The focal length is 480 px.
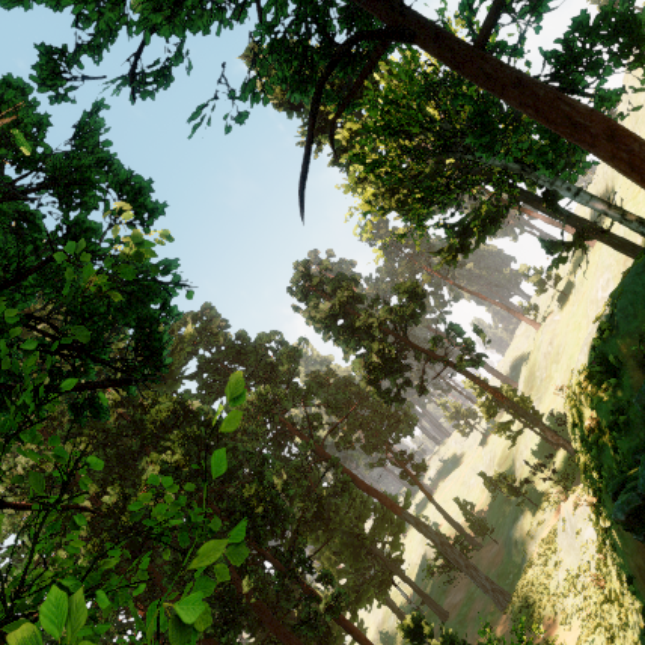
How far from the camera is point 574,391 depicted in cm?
1475

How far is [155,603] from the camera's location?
210cm

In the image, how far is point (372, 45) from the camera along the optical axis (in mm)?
13880

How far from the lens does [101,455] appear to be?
101 feet

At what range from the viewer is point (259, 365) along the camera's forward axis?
151 feet

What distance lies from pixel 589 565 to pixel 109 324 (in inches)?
906

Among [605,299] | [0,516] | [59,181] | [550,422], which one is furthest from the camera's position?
[550,422]

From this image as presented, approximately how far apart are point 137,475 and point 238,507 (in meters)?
12.4

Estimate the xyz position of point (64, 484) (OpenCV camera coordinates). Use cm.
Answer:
(-240, 149, 468)

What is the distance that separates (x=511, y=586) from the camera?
35.0m

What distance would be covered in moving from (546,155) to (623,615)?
50.9ft

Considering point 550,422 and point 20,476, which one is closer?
point 20,476

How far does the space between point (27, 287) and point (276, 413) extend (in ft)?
97.8

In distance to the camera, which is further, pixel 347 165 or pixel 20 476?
pixel 347 165

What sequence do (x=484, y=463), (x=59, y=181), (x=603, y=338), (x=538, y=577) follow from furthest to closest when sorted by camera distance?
(x=484, y=463) → (x=538, y=577) → (x=603, y=338) → (x=59, y=181)

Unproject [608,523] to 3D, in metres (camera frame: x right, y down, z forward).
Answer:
(9.02, 6.28, 15.30)

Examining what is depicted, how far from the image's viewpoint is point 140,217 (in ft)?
35.8

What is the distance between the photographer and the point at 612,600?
16915 millimetres

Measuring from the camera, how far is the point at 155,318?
575 inches

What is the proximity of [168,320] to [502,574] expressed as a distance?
33.9 meters

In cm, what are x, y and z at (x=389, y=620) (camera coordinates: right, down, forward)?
(970, 4202, 7090)

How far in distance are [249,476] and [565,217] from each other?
33.2 metres

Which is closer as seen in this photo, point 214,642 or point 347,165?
point 214,642
